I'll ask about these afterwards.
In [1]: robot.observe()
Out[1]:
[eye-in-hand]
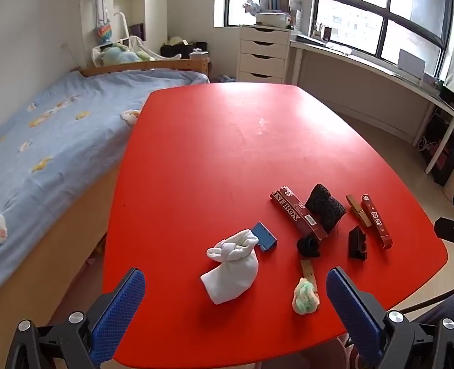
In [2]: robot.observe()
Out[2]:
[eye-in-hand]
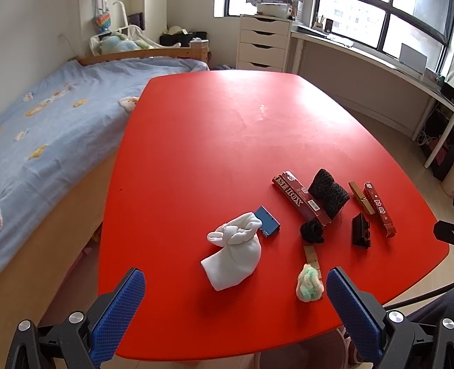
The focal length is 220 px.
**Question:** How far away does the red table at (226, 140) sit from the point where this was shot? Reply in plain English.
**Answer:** 14.1 inches or so.

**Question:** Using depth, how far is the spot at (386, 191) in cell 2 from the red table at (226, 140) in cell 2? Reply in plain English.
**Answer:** About 11.2 inches.

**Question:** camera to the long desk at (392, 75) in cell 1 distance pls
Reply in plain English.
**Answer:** Roughly 38.5 inches from the viewpoint.

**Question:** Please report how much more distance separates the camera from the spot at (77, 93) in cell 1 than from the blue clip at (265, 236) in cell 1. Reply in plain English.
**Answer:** Depth difference is 30.5 inches.

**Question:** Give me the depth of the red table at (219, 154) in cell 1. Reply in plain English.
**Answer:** Approximately 14.6 inches.

